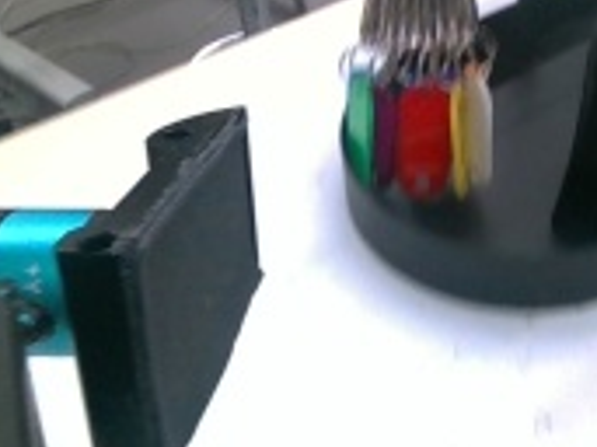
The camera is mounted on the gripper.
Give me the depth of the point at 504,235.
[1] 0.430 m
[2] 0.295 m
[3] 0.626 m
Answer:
2
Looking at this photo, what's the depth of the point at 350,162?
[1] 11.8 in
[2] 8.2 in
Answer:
1
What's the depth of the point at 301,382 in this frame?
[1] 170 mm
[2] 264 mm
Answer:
2
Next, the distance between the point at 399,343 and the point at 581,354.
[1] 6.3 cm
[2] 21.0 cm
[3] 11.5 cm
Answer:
1
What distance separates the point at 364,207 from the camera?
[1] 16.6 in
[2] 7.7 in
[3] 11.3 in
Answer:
3
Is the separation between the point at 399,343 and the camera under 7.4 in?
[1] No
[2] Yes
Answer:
1
